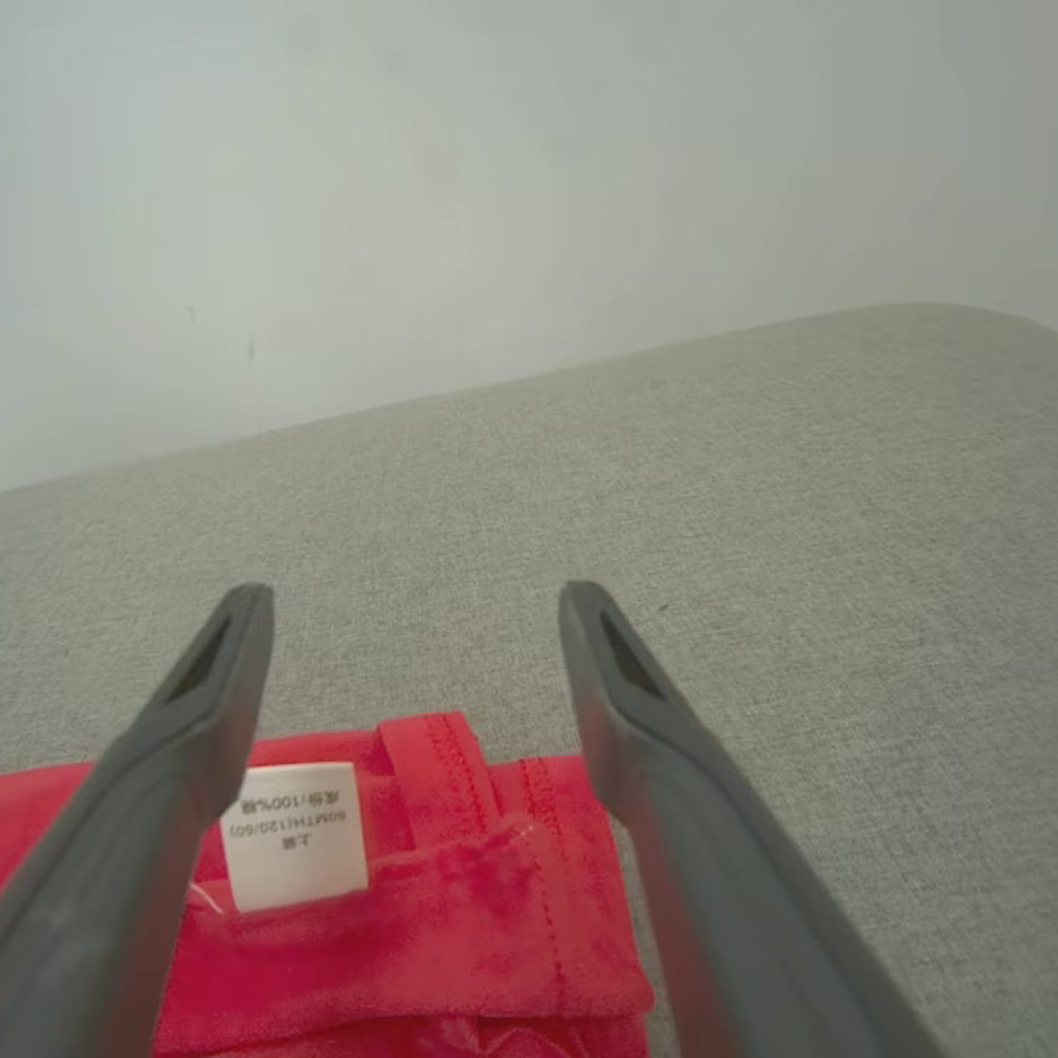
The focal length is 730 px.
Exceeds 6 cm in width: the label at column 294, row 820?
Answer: no
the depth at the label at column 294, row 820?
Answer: 13.5 cm
